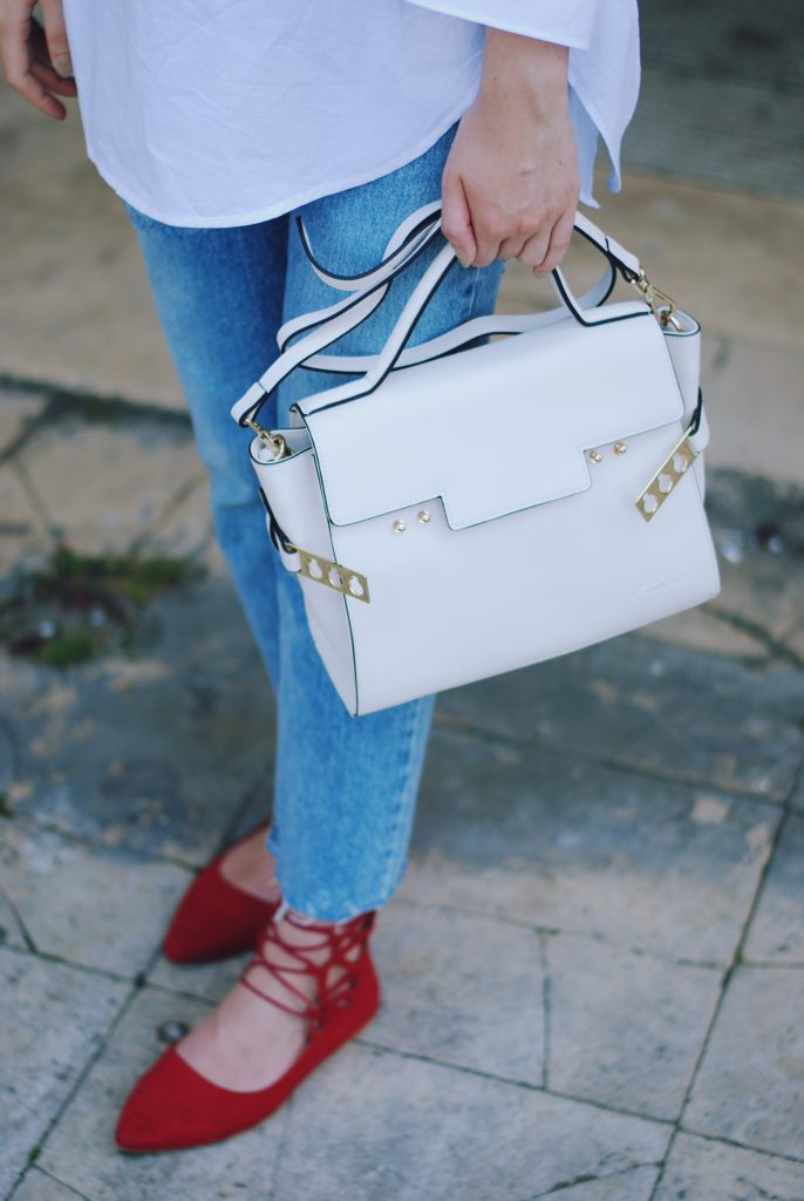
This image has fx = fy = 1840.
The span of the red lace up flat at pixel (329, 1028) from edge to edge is 3.4 in.
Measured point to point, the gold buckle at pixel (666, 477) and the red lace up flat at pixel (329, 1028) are 18.5 in apart.
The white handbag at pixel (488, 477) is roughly 10.3 in across.
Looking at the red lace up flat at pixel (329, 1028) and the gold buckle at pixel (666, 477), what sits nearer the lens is the gold buckle.
